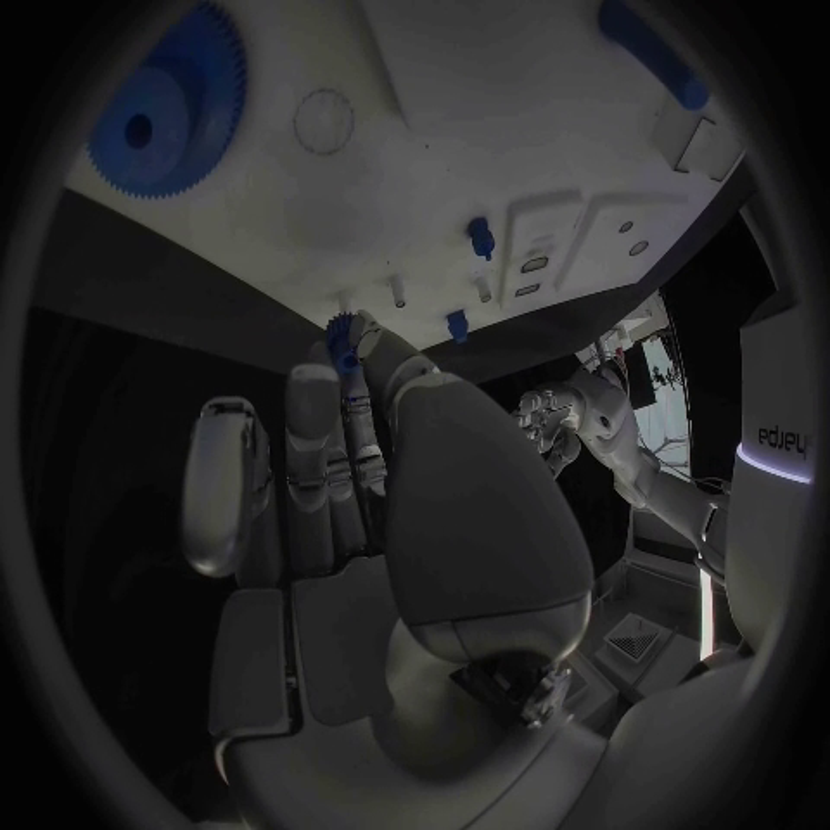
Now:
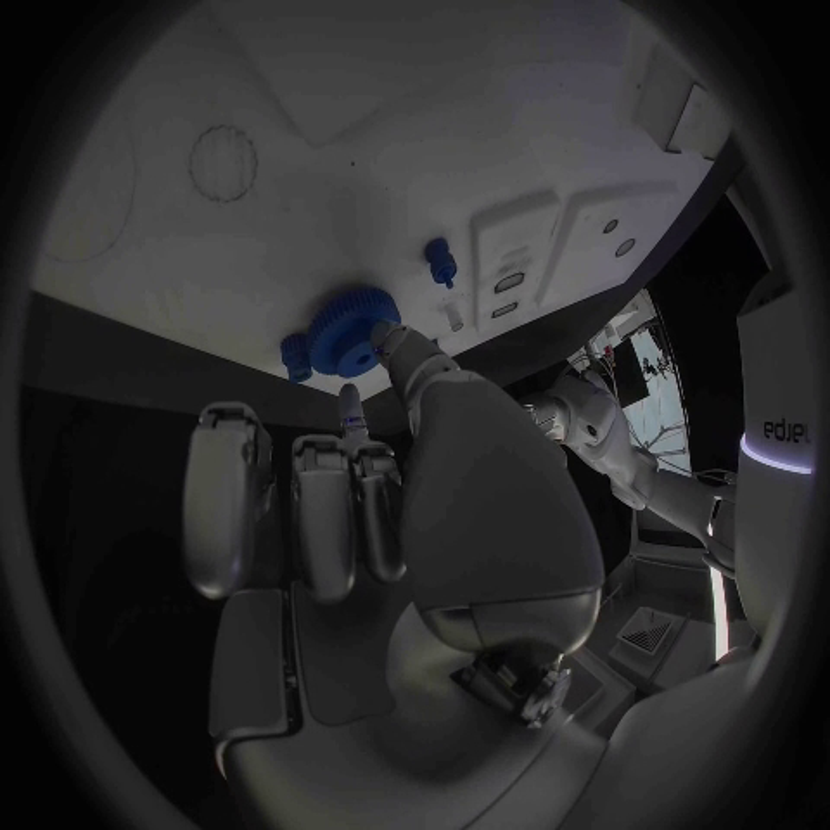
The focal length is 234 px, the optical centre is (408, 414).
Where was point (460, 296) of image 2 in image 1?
[490, 272]
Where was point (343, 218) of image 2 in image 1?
[410, 188]
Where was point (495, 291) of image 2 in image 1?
[521, 271]
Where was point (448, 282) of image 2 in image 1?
[487, 255]
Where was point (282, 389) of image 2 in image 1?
[319, 340]
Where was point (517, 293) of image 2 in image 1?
[540, 275]
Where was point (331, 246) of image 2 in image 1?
[395, 209]
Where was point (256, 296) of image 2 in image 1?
[322, 243]
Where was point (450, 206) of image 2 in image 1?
[494, 192]
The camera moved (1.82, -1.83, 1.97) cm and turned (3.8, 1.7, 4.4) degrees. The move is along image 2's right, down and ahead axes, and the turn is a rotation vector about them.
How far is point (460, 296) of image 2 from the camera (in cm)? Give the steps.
Same point in image 1: (490, 272)
Lens distortion: too large to triangulate
Depth by eye ≈ 16.4 cm
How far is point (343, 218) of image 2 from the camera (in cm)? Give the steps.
Same point in image 1: (410, 188)
Lens distortion: too large to triangulate
Depth by eye ≈ 8.1 cm
